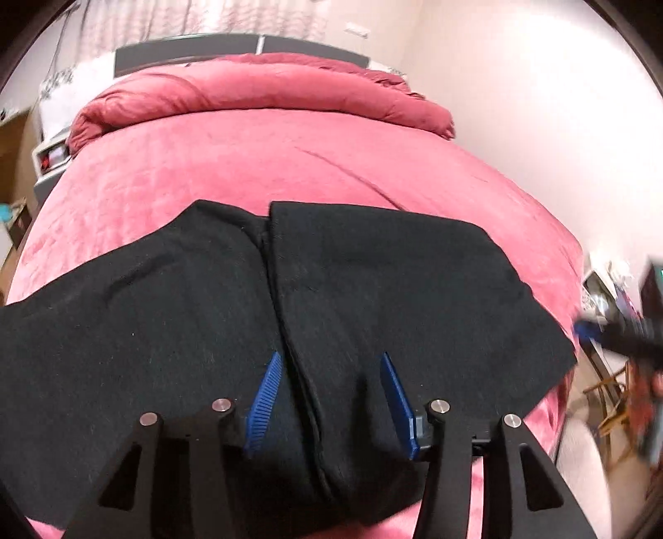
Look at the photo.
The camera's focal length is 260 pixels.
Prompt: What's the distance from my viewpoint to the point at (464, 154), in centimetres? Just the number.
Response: 93.7

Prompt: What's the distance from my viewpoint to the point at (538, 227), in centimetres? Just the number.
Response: 60.7

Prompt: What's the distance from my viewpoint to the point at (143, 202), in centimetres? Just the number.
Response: 25.9

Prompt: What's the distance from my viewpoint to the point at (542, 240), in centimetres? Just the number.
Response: 54.3

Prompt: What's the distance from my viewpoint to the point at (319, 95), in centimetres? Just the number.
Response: 69.3

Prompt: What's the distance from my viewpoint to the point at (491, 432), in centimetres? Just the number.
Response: 6.3

